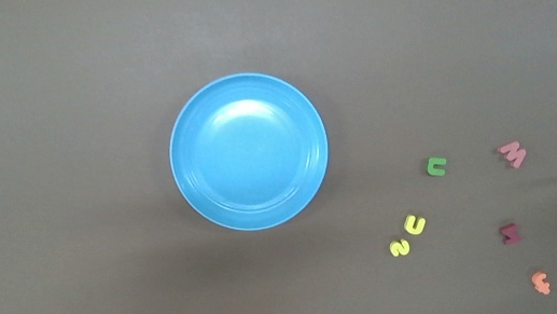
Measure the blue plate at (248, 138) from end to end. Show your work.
True size ≈ 19.5 cm
Opposite edges: (248, 73), (248, 229)
Size in the image = 229 − 73 = 156 px
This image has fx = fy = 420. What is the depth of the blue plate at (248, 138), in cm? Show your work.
Depth = focal length × true size / size in the image = 420 × 19.5 / 156 = 52.5 cm
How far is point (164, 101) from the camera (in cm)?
53.8
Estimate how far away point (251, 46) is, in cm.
52.7
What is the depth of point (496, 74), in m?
0.533
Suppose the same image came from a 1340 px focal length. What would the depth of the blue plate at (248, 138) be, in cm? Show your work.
Depth = focal length × true size / size in the image = 1340 × 19.5 / 156 = 167.5 cm
